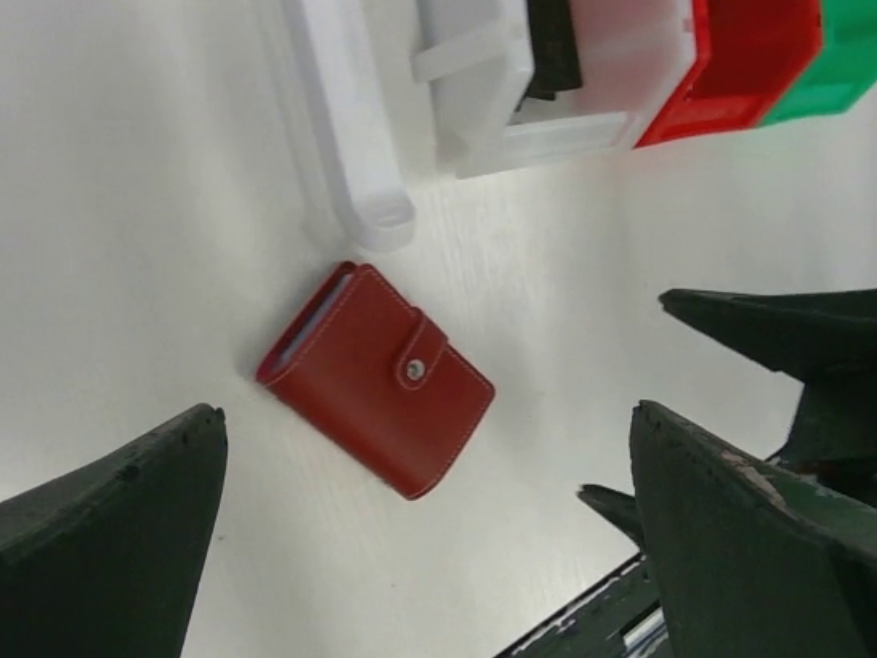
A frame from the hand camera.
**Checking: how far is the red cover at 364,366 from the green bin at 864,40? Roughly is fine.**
44 cm

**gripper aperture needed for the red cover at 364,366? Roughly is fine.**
7 cm

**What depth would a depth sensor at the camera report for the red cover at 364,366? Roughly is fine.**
32 cm

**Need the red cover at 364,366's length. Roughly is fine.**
11 cm

